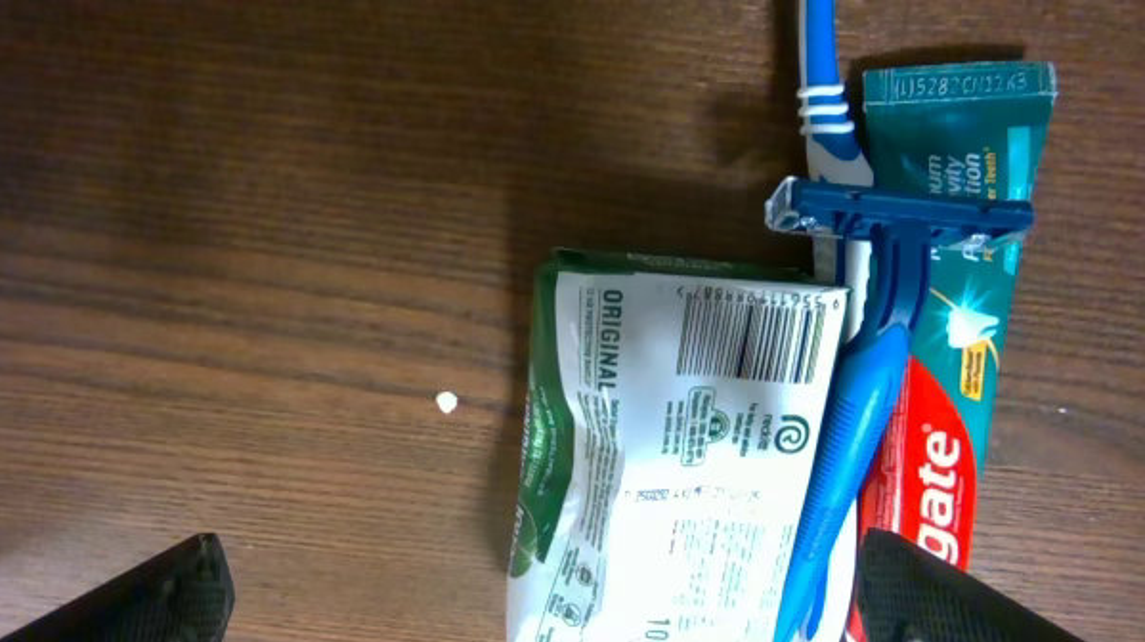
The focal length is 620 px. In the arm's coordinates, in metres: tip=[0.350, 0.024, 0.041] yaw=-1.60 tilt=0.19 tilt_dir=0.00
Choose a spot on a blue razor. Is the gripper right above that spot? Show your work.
Blue razor: pixel (905, 222)
Going straight down, the gripper lands at: (528, 470)
Gap right in the image ≈ 0.066 m
Gap up in the image ≈ 0.052 m
Image right, in the arm's axes = (cos(yaw), sin(yaw)) = (cos(-1.60), sin(-1.60)) = (-0.029, -1.000)
Image up, in the arm's axes = (-sin(yaw), cos(yaw)) = (1.000, -0.029)
Move = gap right × image right + gap up × image up = 0.066 × (-0.029, -1.000) + 0.052 × (1.000, -0.029) = (0.050, -0.068) m
New position = tip + move = (0.350, 0.024) + (0.050, -0.068) = (0.400, -0.044) m
Length of the move = √(0.050² + (-0.068)²) = 0.084 m
Lined up (within 0.02 m)? 0.084 ≥ 0.02, so no
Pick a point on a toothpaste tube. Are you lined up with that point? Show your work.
Toothpaste tube: pixel (956, 115)
Going straight down, the gripper lands at: (528, 470)
Gap right in the image ≈ 0.082 m
Gap up in the image ≈ 0.072 m
Image right, in the arm's axes = (cos(yaw), sin(yaw)) = (cos(-1.60), sin(-1.60)) = (-0.029, -1.000)
Image up, in the arm's axes = (-sin(yaw), cos(yaw)) = (1.000, -0.029)
Move = gap right × image right + gap up × image up = 0.082 × (-0.029, -1.000) + 0.072 × (1.000, -0.029) = (0.070, -0.084) m
New position = tip + move = (0.350, 0.024) + (0.070, -0.084) = (0.420, -0.060) m
Length of the move = √(0.070² + (-0.084)²) = 0.109 m
Lined up (within 0.02 m)? 0.109 ≥ 0.02, so no
